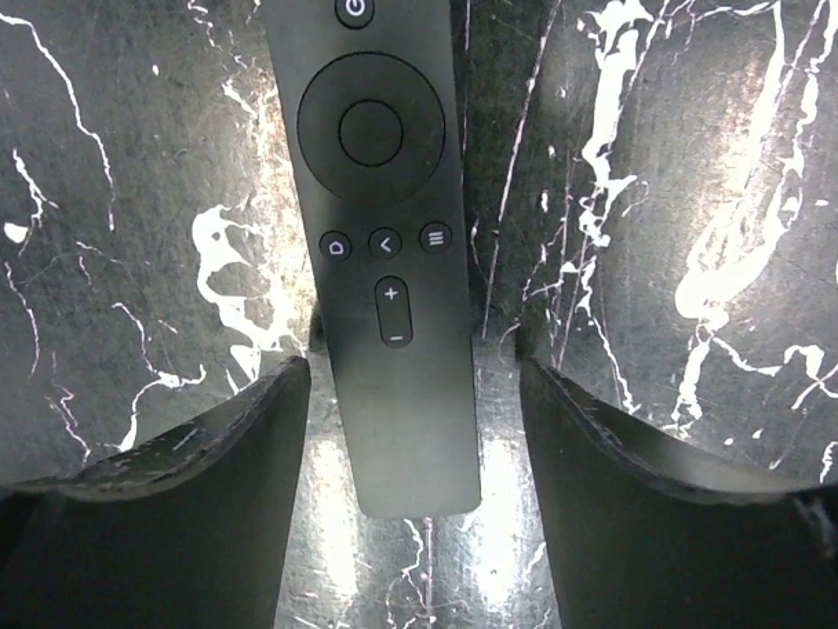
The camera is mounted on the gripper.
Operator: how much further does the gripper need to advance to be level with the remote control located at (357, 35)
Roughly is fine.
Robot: ~0.03m.
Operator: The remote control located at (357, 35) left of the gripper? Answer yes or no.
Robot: Yes.
